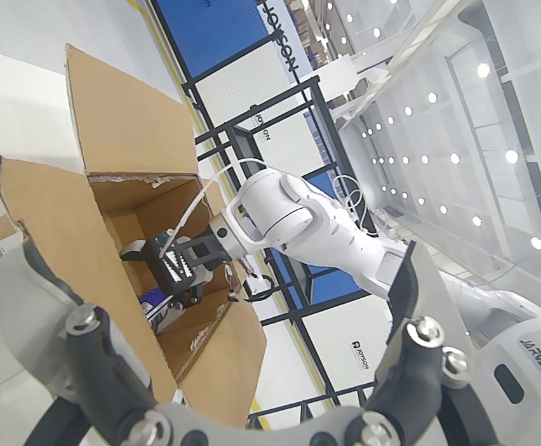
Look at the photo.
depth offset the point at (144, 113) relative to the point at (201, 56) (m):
-2.75
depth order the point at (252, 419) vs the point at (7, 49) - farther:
point at (252, 419)
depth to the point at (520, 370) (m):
0.39
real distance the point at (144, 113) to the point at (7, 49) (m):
1.41
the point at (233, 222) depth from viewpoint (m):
0.42
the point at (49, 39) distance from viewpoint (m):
1.50
